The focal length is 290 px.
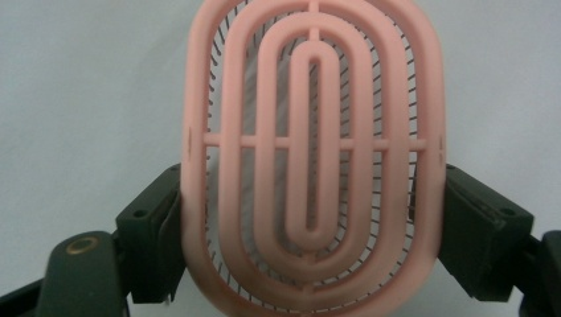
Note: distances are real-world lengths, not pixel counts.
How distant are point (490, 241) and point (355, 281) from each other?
33 mm

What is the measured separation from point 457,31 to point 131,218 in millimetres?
149

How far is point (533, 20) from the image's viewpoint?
0.434 feet

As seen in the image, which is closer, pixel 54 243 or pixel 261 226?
pixel 261 226

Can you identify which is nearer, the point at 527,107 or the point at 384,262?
the point at 384,262

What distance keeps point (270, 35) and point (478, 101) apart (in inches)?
4.19

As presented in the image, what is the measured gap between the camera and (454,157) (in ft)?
0.42

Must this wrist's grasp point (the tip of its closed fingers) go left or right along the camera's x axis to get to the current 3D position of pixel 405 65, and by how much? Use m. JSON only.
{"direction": "right", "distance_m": 0.023}

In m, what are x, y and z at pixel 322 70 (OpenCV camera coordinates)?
(0.011, -0.023, 0.075)

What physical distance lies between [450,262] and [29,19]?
170 mm

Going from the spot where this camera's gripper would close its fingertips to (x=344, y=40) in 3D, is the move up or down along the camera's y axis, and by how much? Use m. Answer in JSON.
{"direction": "up", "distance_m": 0.039}

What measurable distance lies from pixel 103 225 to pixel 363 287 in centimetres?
9.9

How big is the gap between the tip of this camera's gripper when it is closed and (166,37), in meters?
0.08

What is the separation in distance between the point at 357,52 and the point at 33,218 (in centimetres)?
13.2

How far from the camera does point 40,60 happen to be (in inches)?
4.43

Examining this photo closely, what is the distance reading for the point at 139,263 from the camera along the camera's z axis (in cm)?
6.5

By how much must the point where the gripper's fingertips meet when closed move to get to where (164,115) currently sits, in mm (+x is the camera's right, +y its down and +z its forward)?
(-57, -25, 3)

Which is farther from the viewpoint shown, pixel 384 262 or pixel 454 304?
pixel 454 304

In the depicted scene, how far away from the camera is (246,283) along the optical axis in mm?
76

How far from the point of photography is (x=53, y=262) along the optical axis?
2.24 inches

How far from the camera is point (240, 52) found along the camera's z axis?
2.98 inches

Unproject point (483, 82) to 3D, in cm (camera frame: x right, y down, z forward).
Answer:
(9.2, -3.5, 12.9)

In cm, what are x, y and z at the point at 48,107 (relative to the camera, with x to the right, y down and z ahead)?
(-9.2, -2.0, 11.2)

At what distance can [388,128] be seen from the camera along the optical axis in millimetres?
76

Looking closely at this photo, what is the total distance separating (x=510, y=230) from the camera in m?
0.06
